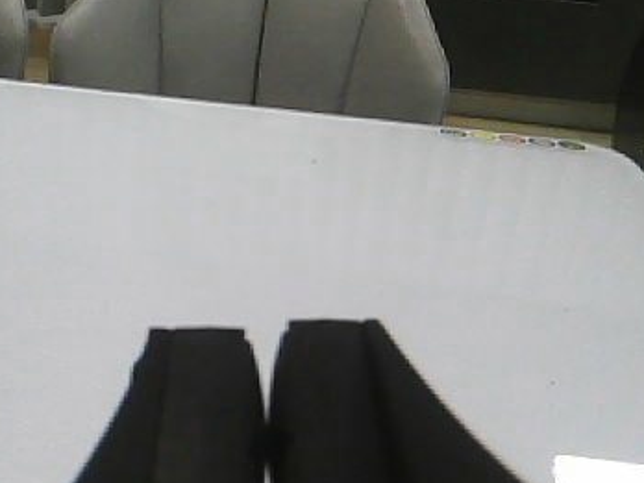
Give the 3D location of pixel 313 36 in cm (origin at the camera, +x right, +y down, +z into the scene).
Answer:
(-1.0, -25.9, 113.6)

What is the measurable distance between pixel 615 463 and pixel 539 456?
36 millimetres

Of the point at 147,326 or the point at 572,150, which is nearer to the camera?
the point at 147,326

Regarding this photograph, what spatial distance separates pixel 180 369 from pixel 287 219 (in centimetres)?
54.6

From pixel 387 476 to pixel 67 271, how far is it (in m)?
0.48

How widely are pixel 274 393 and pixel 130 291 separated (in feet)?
1.44

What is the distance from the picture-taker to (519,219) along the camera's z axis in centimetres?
70.7

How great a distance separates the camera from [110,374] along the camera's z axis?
1.513 feet

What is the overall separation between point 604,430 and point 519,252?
19.4 centimetres

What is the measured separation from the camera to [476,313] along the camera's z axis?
0.57 meters

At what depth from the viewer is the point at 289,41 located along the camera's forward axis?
1148mm

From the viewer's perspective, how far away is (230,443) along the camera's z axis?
0.10m

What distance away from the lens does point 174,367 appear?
0.359 ft

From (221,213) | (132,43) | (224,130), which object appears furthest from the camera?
(132,43)

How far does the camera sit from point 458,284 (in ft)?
1.97

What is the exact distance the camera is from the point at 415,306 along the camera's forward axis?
56.6 centimetres

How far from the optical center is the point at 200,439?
95mm

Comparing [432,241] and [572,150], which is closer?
[432,241]

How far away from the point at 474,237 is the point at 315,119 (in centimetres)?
25.5

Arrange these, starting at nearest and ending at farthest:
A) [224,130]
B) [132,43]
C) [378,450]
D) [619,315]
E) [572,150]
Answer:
[378,450] → [619,315] → [224,130] → [572,150] → [132,43]

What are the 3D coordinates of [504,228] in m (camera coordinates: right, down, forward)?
(0.133, -0.010, 0.689)

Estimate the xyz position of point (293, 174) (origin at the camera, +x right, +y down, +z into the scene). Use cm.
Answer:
(-2.3, -5.3, 73.2)

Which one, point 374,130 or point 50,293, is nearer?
point 50,293
